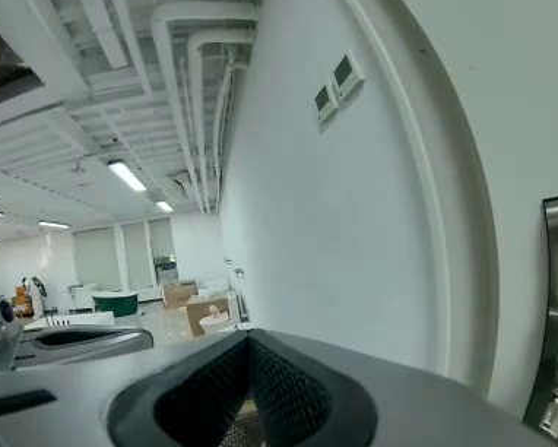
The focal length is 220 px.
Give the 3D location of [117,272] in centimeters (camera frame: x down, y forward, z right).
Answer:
(96.8, 355.0, -309.0)

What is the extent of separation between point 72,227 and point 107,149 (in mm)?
2269

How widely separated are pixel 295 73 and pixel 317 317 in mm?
895

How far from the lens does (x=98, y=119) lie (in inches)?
64.02

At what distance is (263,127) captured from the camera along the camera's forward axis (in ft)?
3.739

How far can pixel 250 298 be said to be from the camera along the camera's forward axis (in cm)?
254.3

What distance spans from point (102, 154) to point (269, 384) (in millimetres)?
2989

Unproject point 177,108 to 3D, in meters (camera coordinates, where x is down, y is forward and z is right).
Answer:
(-0.914, 1.511, -0.783)

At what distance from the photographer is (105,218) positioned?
330.4 centimetres

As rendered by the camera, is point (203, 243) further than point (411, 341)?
Yes

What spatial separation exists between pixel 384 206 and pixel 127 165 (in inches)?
115.22

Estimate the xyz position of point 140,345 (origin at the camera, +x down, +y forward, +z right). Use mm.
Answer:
(90, 130, -98)

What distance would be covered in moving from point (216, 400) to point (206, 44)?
1.579 metres

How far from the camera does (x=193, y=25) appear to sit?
919 mm

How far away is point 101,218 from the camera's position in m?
3.261

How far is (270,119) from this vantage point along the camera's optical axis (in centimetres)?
101.4

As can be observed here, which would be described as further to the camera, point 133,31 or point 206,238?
point 206,238

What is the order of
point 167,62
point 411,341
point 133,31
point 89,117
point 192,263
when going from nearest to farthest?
point 411,341 → point 133,31 → point 167,62 → point 89,117 → point 192,263

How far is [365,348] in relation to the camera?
539 mm

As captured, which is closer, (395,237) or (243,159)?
(395,237)

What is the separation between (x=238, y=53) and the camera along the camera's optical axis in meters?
1.157

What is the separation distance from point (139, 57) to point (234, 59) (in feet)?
1.887

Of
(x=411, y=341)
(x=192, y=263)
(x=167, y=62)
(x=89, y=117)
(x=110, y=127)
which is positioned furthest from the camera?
(x=192, y=263)
